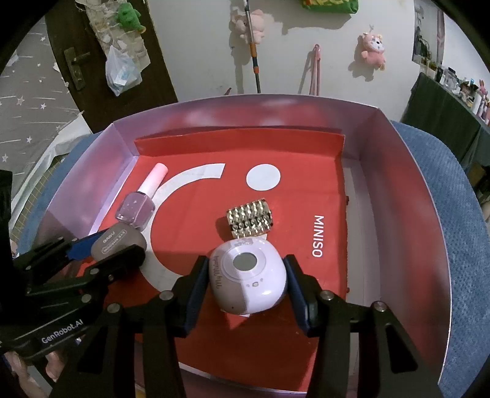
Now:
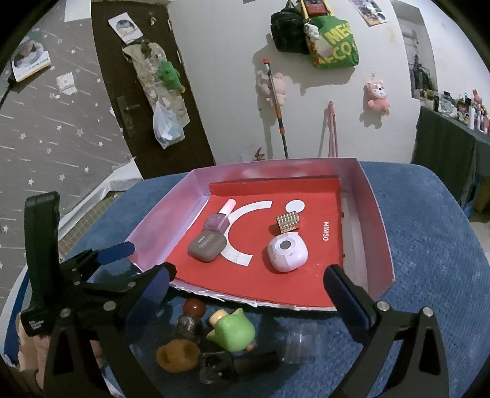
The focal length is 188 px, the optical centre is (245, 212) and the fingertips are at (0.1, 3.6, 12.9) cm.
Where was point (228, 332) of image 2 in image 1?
out of view
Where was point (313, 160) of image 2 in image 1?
[298, 100]
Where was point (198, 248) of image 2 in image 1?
[101, 254]
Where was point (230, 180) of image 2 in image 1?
[168, 131]
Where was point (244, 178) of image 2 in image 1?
[190, 127]
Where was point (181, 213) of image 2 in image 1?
[102, 186]
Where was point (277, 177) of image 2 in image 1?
[239, 126]
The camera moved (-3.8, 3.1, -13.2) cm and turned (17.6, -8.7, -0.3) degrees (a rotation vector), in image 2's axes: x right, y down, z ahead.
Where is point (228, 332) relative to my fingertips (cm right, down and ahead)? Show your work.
Same point in image 1: out of view, so can't triangulate
Depth ≈ 14.6 cm
Right of the camera ≈ -1.6 cm
Down from the camera ≈ 11.0 cm
Offset = (right, down, depth) − fingertips = (-1.6, 11.0, 14.6) − (0.1, 3.6, 12.9) = (-1.7, 7.4, 1.7) cm
If I closed now, would that point be between the fingertips? no
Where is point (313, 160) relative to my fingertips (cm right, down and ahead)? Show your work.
Same point in image 1: (298, 100)
Lens distortion: too large to triangulate
Depth ≈ 28.7 cm
Right of the camera ≈ 11.1 cm
Down from the camera ≈ -8.6 cm
Offset = (right, down, depth) − fingertips = (11.1, -8.6, 28.7) − (0.1, 3.6, 12.9) = (11.0, -12.2, 15.8) cm
If I closed now, would that point be between the fingertips? no
